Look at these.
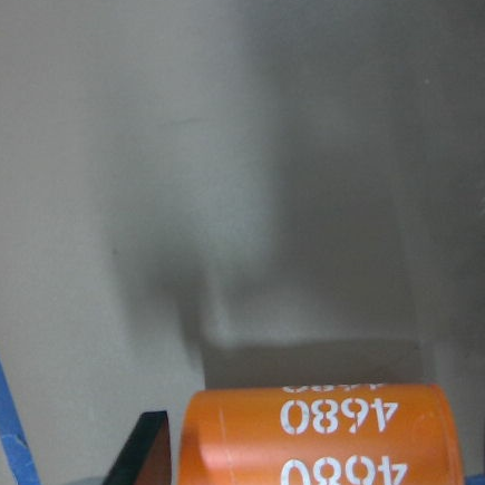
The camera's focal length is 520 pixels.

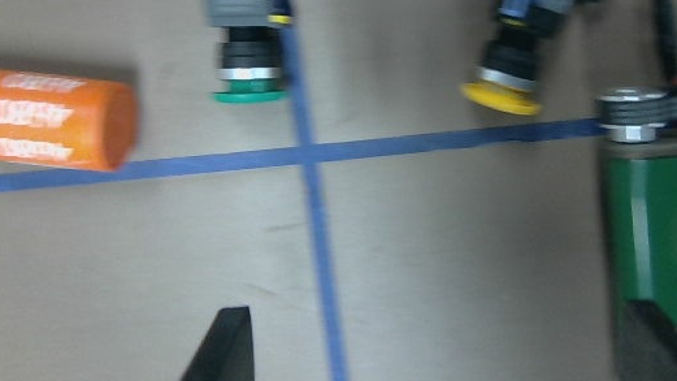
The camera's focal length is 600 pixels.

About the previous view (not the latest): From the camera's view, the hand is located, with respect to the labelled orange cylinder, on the left.
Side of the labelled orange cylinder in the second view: left.
